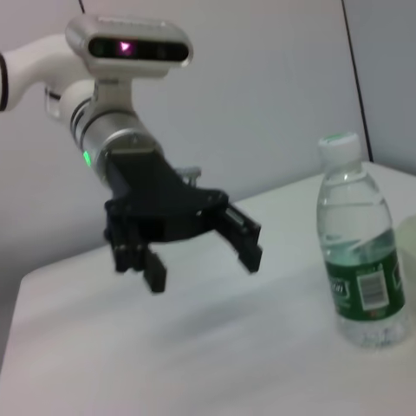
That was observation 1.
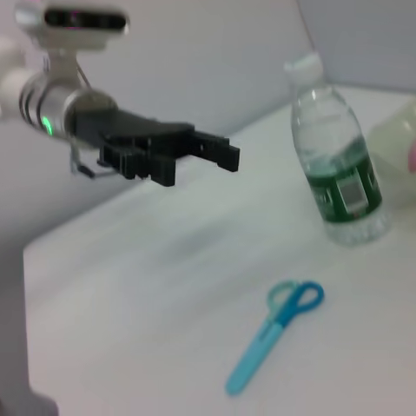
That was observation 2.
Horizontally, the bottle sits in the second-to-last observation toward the right.
